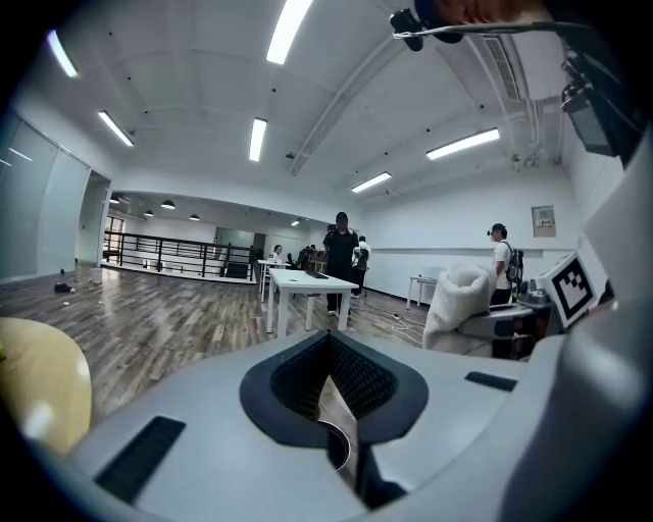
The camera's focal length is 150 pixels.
In this picture, how far from the camera is the surface at [301, 211]? -> approx. 4.53 m
In this picture, how far from the camera is the surface at [199, 190]? -> approx. 3.14 m
In this picture, how far from the camera is the surface at [277, 206]? -> approx. 4.17 m
In this picture, how far from the camera is the surface at [302, 163]? -> approx. 3.66 m
In this picture, how far from the camera is the surface at [278, 165]? -> approx. 4.05 m
In this picture, how far from the camera is the surface at [275, 273]? -> approx. 1.34 m
From where this photo was taken, how far away is the surface at [387, 137]? -> approx. 2.49 m
